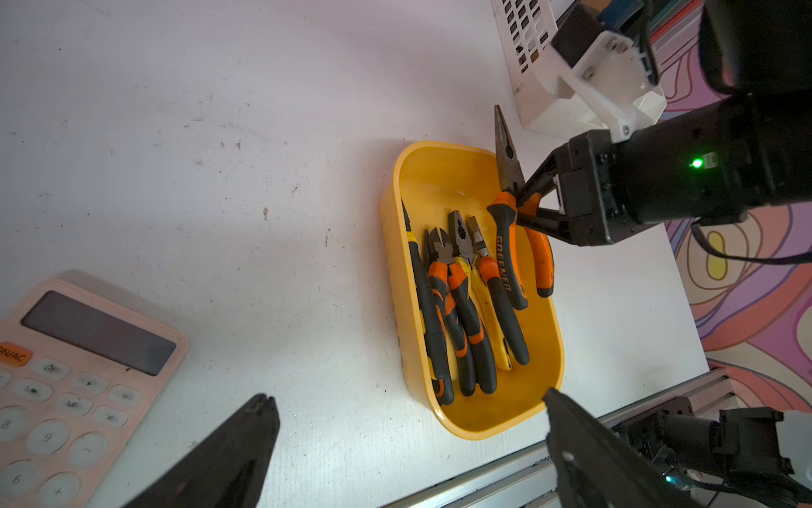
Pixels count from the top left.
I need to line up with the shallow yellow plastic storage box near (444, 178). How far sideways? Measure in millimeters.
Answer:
Right 44 millimeters
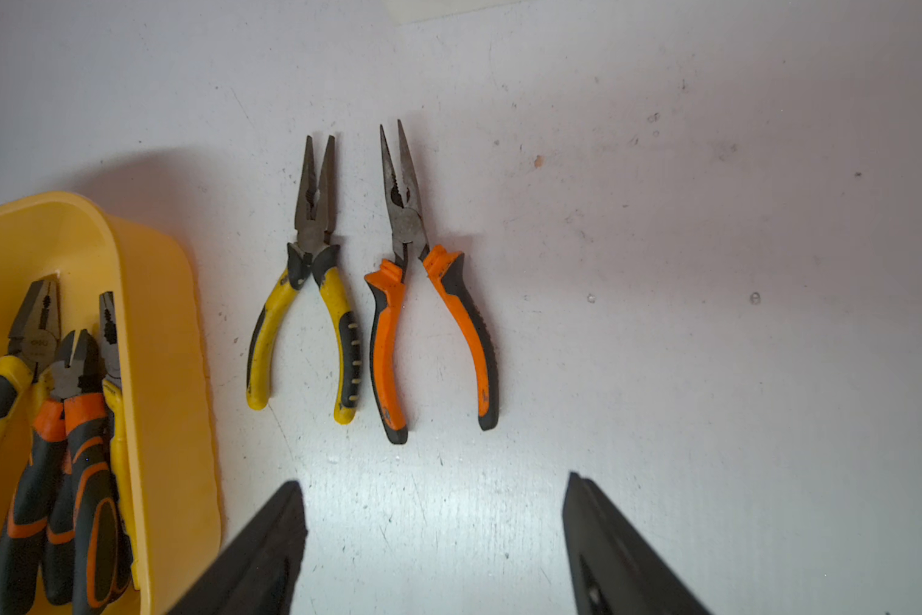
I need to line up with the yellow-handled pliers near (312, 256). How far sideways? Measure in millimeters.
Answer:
Left 85 millimeters
